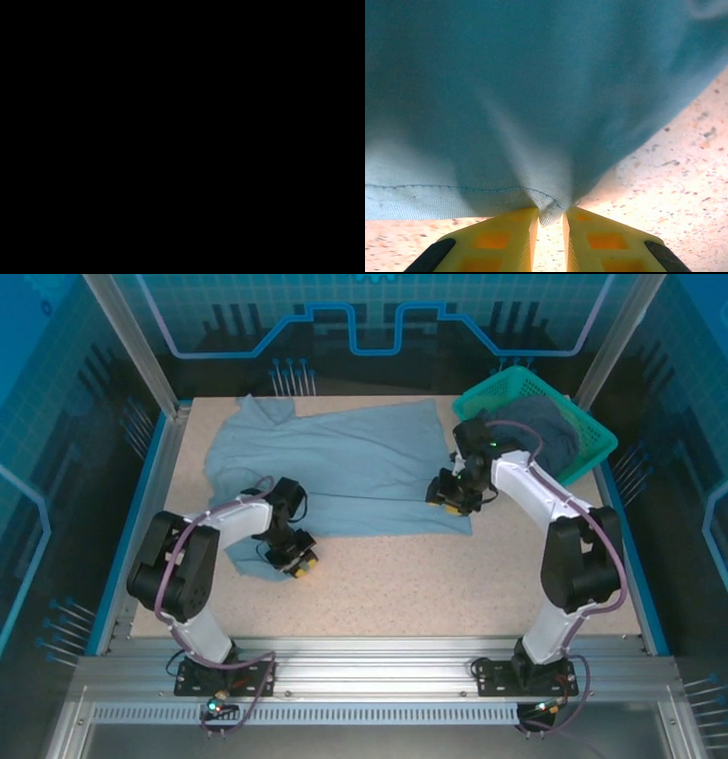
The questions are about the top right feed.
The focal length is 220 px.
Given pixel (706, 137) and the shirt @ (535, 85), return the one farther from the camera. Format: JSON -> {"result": "pixel (706, 137)"}
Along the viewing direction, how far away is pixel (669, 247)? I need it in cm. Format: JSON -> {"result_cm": 15.4}
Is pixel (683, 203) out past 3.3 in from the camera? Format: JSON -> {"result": true}
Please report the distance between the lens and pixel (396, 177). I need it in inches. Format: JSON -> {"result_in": 2.5}
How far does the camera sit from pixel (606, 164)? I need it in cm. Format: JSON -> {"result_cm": 7.5}
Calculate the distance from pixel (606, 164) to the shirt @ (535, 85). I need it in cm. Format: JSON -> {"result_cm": 3.9}
